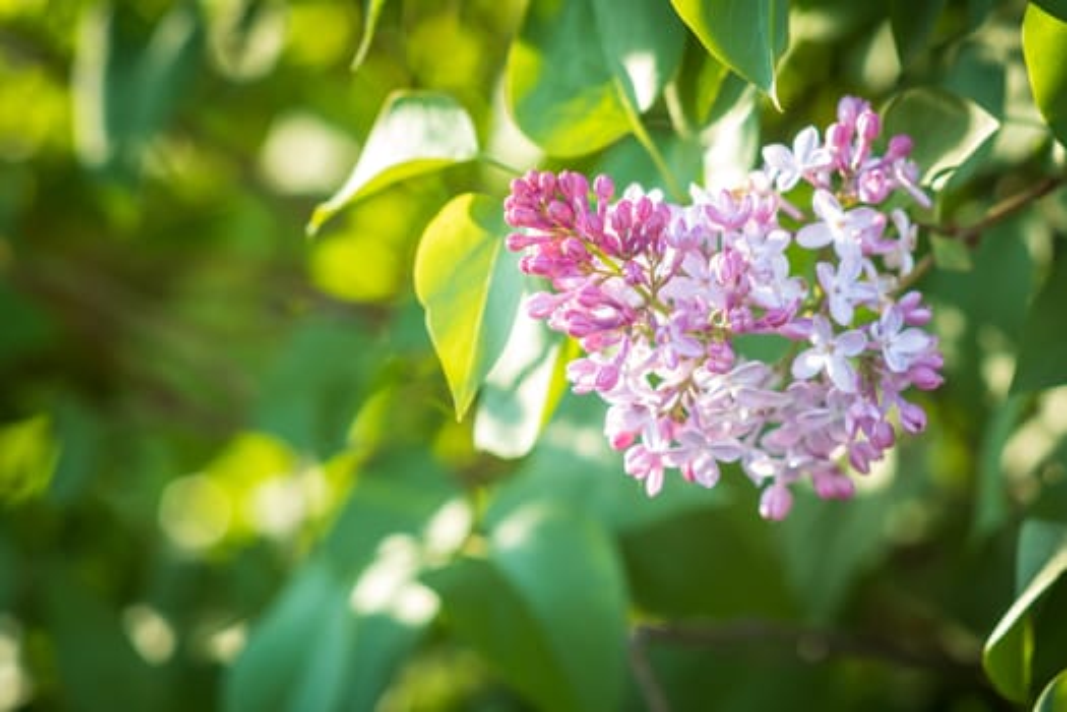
The Euclidean distance from the surface at (568, 597) to the surface at (500, 562) measures 2.7 cm.
Along the camera's viewing axis, the branch at (982, 222) is 45.8 cm out.
Between the surface at (811, 580) and the branch at (982, 222), the distance is 22.4 cm.
Between the surface at (732, 135) and the surface at (811, 580), the one lying at greater depth is the surface at (811, 580).
When the surface at (500, 562) and the sunlit leaf at (468, 291) are compared by camera distance, the farther is the surface at (500, 562).
Relative to the camera, the four-petaled flower at (830, 354) sits at a depth of 41.4 cm.
The surface at (568, 597) has a depth from the camera of 58.3 cm.
